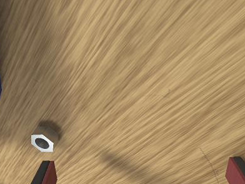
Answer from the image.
- Which way should the end effector shift to line up with the nut, left or right?
Options: right | left
- left
- how far forward must the claw go to be level with the nut
Options: 5.4 centimeters | 3.6 centimeters | 2.4 centimeters
- 2.4 centimeters
